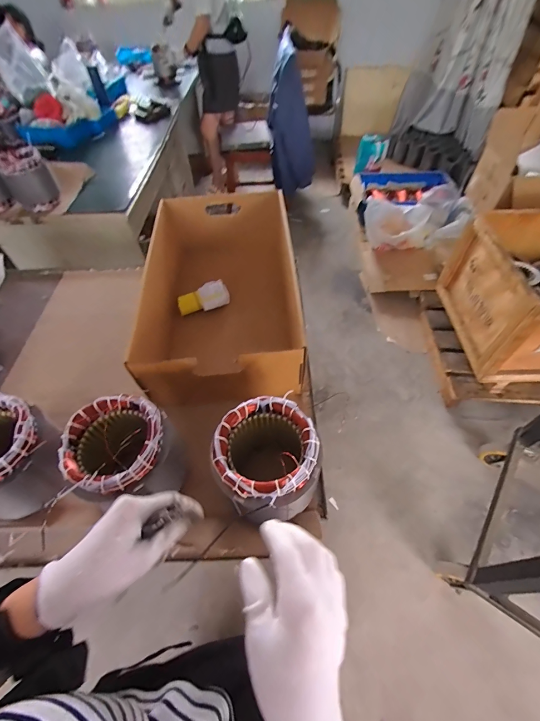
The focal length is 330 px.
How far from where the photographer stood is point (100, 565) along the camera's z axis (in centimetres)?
27.4

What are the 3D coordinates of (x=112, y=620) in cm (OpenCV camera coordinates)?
(-52.8, 86.9, 109.9)

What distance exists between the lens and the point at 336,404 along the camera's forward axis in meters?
1.560

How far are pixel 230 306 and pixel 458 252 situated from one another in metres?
1.287

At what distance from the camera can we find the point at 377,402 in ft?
4.896

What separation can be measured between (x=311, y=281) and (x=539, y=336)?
1.275m

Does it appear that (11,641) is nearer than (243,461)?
Yes

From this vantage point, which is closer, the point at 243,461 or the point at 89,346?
the point at 243,461

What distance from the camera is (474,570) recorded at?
0.986 metres

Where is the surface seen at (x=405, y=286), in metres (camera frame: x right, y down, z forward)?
(0.833, -0.453, 2.018)

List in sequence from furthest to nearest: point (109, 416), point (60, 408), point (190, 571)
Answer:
point (190, 571), point (60, 408), point (109, 416)

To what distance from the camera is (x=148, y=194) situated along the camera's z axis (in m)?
1.430

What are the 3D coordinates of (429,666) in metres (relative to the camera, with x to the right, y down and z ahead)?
(0.536, 1.029, 1.104)

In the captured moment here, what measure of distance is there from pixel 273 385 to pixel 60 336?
23.56 inches

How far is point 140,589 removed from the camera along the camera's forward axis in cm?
114.0

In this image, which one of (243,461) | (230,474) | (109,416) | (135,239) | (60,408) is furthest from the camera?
(135,239)

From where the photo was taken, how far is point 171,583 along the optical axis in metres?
1.160

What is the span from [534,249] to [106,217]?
192.6 cm

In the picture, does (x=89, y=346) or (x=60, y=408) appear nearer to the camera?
(x=60, y=408)

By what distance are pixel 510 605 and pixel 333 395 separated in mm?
938

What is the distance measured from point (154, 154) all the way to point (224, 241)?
99.7cm

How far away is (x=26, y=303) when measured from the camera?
33.76 inches

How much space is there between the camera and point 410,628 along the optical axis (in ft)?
3.741
